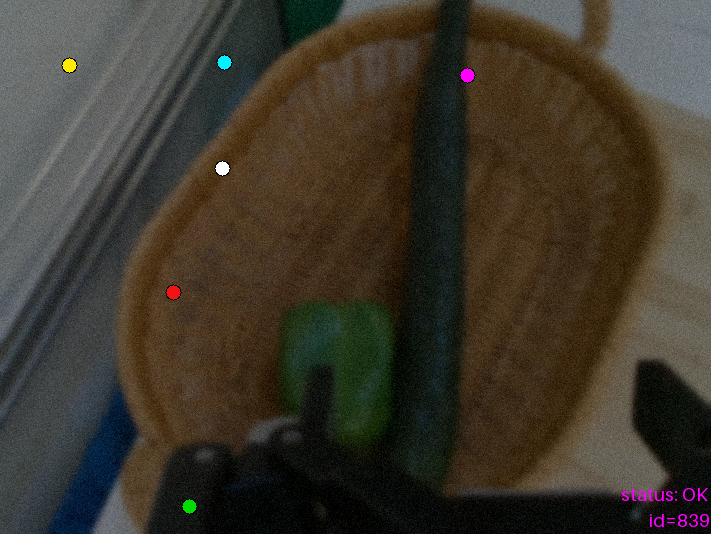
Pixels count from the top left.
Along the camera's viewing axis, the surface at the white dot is 0.418 m out.
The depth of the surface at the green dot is 0.106 m.
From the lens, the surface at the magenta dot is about 0.482 m away.
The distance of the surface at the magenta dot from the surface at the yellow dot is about 0.323 m.
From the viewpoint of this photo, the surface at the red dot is 0.409 m away.
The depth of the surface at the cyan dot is 0.785 m.
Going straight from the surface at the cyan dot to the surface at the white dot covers 0.413 m.
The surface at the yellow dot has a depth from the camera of 0.554 m.
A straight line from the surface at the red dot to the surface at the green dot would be 0.316 m long.
